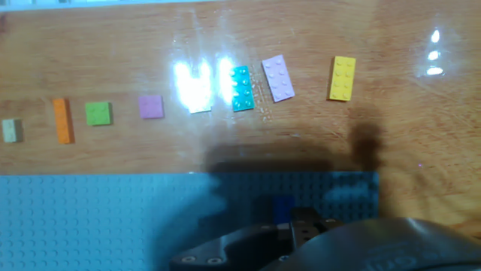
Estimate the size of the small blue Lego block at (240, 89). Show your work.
Actual size ≈ 3.2 cm
Endpoints: (237, 67), (244, 109)
Size in the image = √((244 − 237)² + (109 − 67)²) = 43 px
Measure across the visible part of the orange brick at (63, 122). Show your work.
Actual size ≈ 3.2 cm
Endpoints: (60, 99), (66, 143)
Size in the image = √((66 − 60)² + (143 − 99)²) = 44 px
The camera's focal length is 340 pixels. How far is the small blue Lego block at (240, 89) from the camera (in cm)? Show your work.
Depth = focal length × actual size / size in the image = 340 × 3.2 / 43 = 25.3 cm
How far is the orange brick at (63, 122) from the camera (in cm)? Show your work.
Depth = focal length × actual size / size in the image = 340 × 3.2 / 44 = 24.7 cm
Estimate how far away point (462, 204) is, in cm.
28.3
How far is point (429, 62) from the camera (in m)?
0.27
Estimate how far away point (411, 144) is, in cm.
27.6
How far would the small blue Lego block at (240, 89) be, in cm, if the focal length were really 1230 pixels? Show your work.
Depth = focal length × actual size / size in the image = 1230 × 3.2 / 43 = 91.5 cm
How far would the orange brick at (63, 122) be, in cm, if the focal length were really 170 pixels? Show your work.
Depth = focal length × actual size / size in the image = 170 × 3.2 / 44 = 12.4 cm
